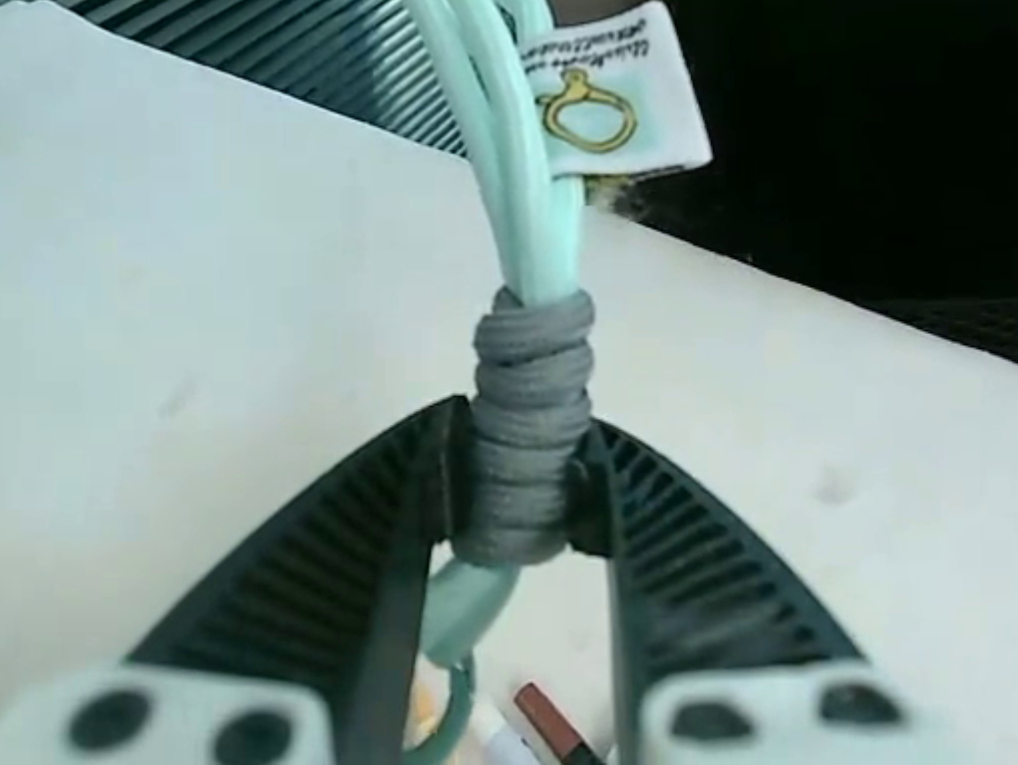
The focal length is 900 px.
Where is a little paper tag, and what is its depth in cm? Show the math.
Location: (609, 84)
Endpoints: (542, 120), (690, 79)
Span in pixels = sqrt((690 - 542)^2 + (120 - 79)^2) = 154 px
True span ≈ 2.2 cm
Depth = focal length * true span / span in pixels = 900 * 2.2 / 154 = 12.9 cm
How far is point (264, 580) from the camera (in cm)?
9.4
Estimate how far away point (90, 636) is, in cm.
31.2
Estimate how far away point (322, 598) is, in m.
0.09
